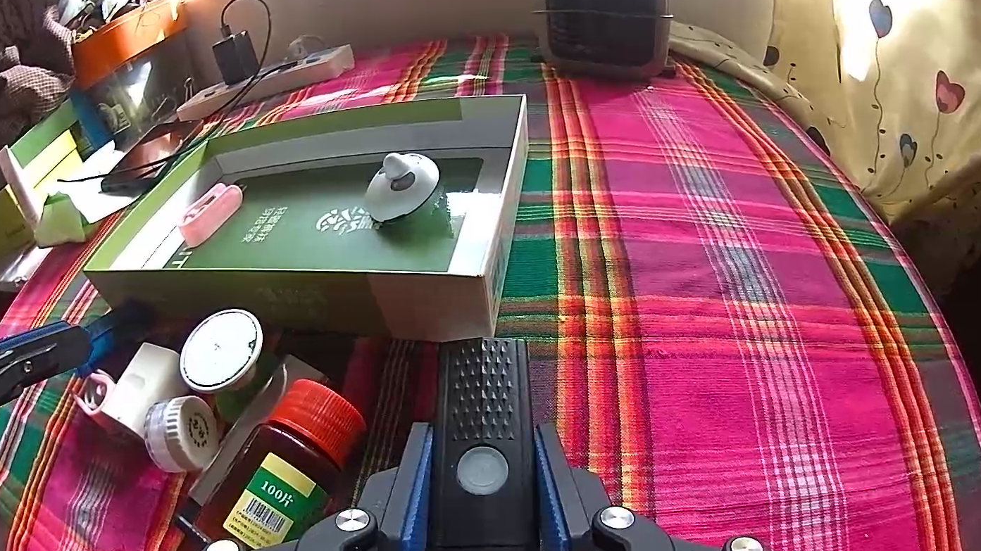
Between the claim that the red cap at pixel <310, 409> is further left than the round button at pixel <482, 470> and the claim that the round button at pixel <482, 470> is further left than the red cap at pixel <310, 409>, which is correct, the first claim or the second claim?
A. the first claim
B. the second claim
A.

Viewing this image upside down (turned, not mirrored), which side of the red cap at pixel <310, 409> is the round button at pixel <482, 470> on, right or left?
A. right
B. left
B.

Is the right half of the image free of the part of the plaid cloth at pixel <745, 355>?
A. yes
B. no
B.

